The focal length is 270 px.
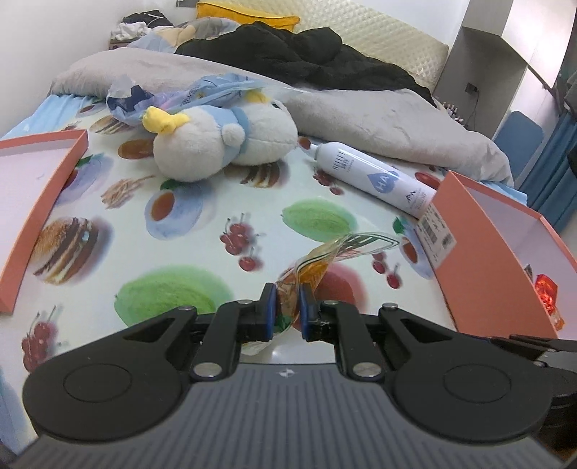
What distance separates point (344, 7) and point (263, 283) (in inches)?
75.62

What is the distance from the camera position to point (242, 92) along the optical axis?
14.06 inches

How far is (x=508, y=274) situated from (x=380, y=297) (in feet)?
0.502

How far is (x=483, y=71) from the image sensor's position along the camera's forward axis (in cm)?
152.8

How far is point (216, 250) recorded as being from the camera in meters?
0.281

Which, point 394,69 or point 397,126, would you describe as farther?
point 394,69

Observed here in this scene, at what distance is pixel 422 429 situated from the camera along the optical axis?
3.7cm

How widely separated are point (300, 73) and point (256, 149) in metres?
0.350

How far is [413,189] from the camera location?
410 mm

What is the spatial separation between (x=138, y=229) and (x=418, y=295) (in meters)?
0.343

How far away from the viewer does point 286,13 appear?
53.89 inches

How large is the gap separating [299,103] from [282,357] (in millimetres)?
466

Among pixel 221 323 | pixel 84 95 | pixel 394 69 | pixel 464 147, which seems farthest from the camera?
pixel 394 69

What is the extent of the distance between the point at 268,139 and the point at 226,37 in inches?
18.68

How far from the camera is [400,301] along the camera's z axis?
0.292 metres

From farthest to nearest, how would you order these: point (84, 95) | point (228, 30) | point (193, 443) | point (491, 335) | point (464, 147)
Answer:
point (228, 30) > point (464, 147) > point (84, 95) > point (491, 335) > point (193, 443)

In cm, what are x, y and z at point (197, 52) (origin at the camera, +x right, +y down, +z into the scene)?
(-26.1, -49.7, 62.3)

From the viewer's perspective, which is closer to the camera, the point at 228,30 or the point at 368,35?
the point at 228,30

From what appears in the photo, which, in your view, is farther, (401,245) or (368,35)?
(368,35)

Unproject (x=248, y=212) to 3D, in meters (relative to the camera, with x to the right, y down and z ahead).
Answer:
(-0.051, -0.018, 0.340)

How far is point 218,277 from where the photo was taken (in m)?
0.255

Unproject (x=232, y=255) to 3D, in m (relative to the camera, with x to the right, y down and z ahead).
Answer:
(-0.059, 0.031, 0.282)

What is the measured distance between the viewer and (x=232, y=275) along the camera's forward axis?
0.262 metres
